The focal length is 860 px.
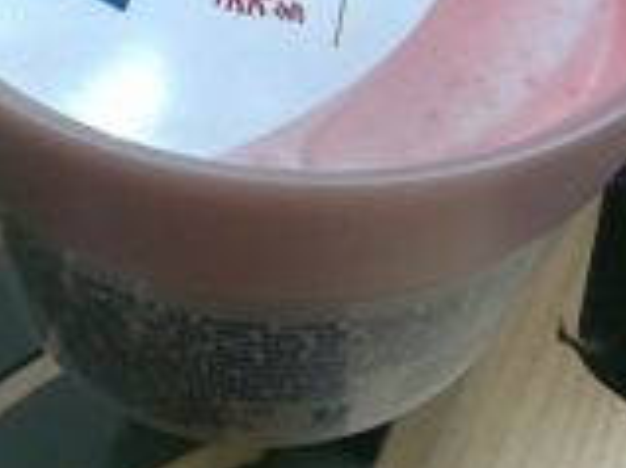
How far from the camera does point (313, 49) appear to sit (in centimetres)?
7.0

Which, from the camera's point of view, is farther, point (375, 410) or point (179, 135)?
point (375, 410)

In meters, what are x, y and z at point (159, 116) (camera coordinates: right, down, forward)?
(-0.012, -0.009, 0.064)

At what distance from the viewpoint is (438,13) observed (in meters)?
0.074

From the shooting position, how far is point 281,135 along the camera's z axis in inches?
2.56

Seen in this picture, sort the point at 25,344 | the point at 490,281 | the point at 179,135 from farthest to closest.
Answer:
the point at 25,344, the point at 490,281, the point at 179,135

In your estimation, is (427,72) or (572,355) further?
(572,355)

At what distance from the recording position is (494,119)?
0.225ft

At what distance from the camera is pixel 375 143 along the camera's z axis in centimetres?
6.6

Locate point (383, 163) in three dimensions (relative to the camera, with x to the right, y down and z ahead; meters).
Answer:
(0.005, -0.005, 0.065)

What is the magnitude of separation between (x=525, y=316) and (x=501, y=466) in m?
0.039

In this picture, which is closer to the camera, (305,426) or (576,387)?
(305,426)

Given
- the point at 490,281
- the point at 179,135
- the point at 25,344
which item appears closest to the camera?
the point at 179,135

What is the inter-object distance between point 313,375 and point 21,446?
0.424 feet

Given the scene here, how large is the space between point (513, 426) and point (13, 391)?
11.8cm

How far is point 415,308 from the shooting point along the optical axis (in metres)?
0.082

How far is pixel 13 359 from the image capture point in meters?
0.204

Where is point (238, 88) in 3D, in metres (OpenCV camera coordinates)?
(-0.006, -0.011, 0.067)

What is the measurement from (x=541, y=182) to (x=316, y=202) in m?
0.019

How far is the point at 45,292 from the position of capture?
0.091 meters

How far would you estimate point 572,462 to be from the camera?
20.7cm

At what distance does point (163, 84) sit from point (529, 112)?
0.029 meters
